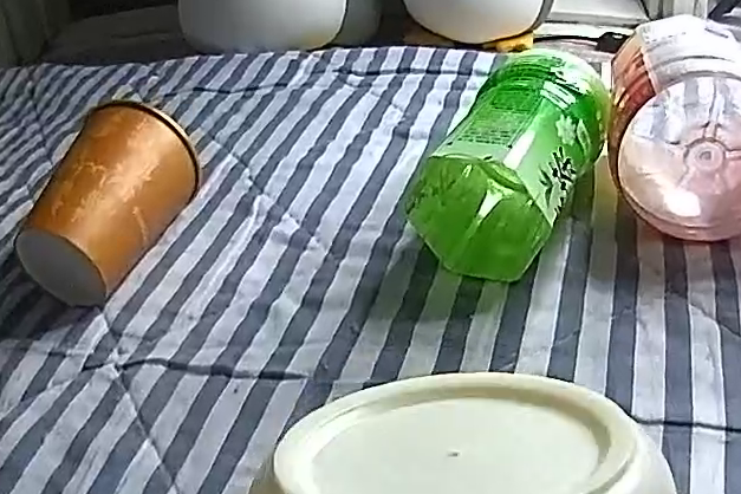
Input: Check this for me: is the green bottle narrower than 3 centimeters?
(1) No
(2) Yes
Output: 1
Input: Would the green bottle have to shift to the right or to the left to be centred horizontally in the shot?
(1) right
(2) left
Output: 2
